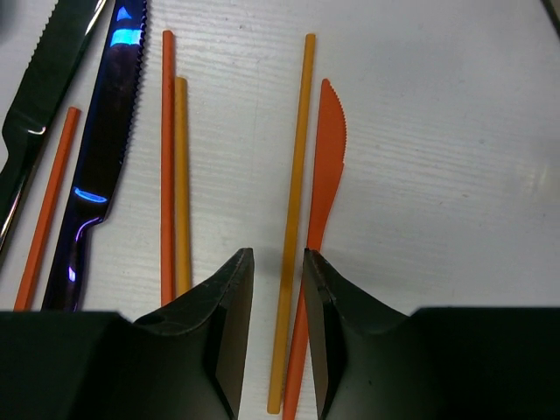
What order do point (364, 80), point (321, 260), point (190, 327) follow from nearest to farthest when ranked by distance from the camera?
point (190, 327) → point (321, 260) → point (364, 80)

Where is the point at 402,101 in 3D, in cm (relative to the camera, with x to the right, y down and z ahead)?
(5.6, -4.8, 15.4)

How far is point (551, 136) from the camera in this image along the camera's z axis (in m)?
0.157

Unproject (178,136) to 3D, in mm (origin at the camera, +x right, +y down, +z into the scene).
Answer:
(-44, -33, 155)

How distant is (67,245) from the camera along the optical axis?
165mm

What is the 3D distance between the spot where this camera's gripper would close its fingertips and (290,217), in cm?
2.4

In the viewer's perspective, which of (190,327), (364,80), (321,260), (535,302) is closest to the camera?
(190,327)

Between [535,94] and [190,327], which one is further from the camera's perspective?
[535,94]

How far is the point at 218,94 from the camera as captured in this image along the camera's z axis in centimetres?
15.3

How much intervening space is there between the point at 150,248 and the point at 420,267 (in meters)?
0.134

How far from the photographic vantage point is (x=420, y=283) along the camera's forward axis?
17.2 centimetres

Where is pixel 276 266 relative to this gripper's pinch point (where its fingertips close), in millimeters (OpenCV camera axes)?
(0, 8, 21)

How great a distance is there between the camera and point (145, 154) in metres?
0.159

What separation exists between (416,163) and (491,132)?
0.119 feet

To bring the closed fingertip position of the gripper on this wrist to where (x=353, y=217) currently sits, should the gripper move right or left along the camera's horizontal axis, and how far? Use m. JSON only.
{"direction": "right", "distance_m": 0.036}

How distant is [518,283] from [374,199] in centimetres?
8.7

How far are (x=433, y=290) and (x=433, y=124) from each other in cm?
8.1

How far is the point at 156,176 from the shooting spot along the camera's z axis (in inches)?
6.34

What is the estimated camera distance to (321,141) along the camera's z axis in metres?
0.158

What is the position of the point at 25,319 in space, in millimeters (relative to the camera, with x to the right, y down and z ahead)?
(-25, 11, 34)

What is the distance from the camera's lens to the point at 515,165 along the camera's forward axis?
6.30 inches

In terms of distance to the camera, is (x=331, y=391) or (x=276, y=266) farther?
(x=276, y=266)

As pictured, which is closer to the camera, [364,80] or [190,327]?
[190,327]

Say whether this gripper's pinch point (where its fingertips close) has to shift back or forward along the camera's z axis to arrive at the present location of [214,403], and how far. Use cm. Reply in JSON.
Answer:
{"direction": "back", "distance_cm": 7.9}

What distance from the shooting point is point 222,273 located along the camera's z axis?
111mm

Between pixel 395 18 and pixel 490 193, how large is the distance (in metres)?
0.092

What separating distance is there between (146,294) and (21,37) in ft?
0.422
